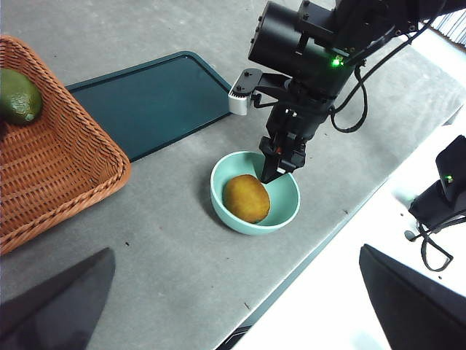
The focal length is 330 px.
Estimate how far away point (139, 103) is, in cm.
52.6
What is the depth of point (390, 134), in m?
0.662
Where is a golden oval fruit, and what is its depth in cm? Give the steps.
Pixel: (247, 197)
Opposite edges: (228, 180), (265, 217)
Size in pixels = √((265 - 228)² + (217 - 180)²) = 52 px
Physical size ≈ 6.9 cm
Depth = focal length × physical size / size in pixels = 330 × 6.9 / 52 = 43.8 cm
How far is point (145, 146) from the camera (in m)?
0.480
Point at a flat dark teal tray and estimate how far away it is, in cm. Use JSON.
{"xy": [153, 98], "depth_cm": 54.0}
